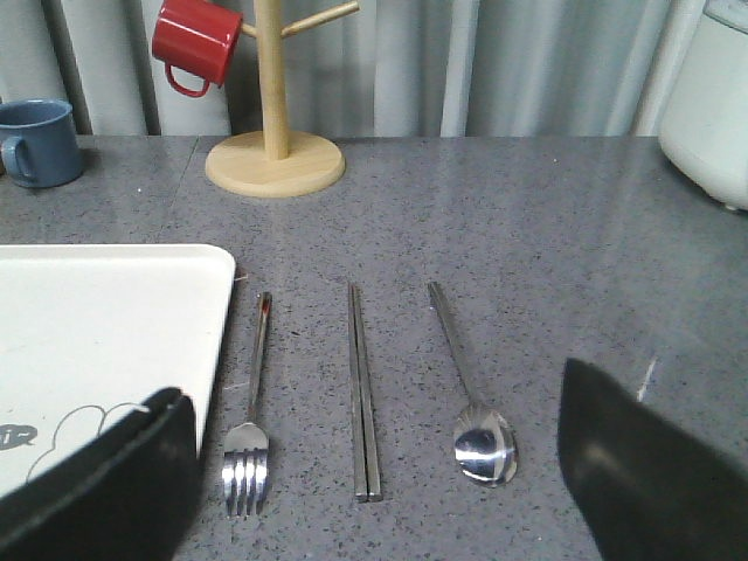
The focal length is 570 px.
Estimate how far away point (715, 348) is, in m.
0.42
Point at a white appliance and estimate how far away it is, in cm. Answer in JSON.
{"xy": [705, 119], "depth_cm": 57.4}
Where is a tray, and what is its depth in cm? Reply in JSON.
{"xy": [108, 324], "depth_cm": 41.3}
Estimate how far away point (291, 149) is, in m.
0.65
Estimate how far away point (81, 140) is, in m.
0.67
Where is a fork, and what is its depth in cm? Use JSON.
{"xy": [246, 444], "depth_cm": 32.5}
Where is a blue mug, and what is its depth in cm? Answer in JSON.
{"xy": [40, 151], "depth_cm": 54.8}
